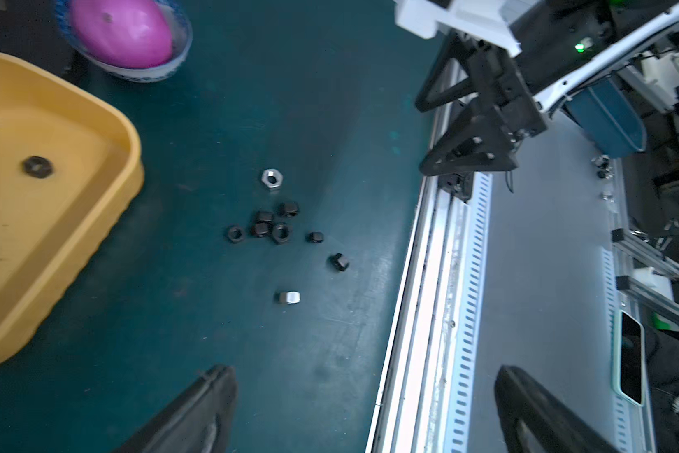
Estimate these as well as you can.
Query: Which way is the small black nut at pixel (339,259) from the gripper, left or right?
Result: left
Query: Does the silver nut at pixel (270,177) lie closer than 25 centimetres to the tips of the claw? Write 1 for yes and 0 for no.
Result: 0
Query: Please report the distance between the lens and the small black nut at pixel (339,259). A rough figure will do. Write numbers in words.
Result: thirty-six centimetres
